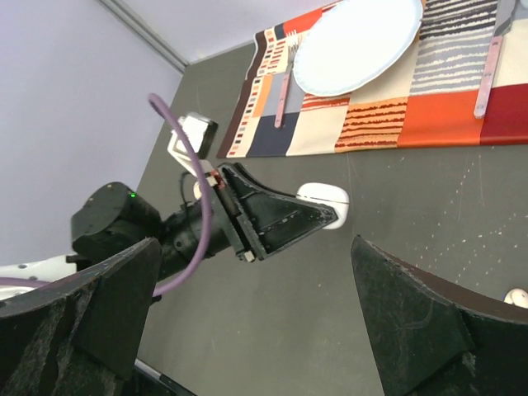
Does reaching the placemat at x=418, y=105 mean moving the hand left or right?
right

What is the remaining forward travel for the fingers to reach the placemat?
roughly 296 millimetres

